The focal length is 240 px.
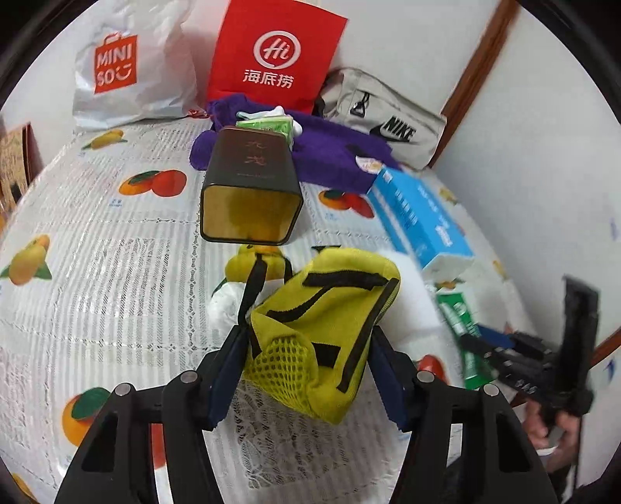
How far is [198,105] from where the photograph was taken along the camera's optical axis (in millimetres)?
355

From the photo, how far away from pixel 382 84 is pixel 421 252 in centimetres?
42.2

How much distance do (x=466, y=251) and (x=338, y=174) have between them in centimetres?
19.5

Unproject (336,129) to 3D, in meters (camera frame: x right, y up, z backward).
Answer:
(0.062, 0.291, -0.433)

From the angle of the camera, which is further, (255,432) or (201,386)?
(255,432)

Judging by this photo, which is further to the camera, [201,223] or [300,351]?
[201,223]

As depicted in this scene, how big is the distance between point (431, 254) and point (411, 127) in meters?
0.412

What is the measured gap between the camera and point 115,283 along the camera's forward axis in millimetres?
142

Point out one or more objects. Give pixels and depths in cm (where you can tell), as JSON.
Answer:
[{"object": "red bag", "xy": [272, 58]}, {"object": "purple towel", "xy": [330, 151], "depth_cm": 38.9}, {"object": "white Miniso bag", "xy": [128, 74]}, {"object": "yellow mesh pouch", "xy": [322, 330]}, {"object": "tipped dark tin", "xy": [248, 194], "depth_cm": 16.8}]

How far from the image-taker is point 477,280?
12.66 inches

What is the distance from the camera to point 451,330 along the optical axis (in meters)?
0.226

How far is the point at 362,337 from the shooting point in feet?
0.344

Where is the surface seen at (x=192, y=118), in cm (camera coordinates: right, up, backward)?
(-20.9, 27.7, -33.6)

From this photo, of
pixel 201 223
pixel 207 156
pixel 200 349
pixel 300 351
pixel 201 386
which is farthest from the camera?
pixel 207 156

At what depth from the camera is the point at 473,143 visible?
1.821ft

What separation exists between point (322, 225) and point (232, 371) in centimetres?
20.3

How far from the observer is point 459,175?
63.3 cm

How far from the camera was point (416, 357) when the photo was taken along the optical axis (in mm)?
196
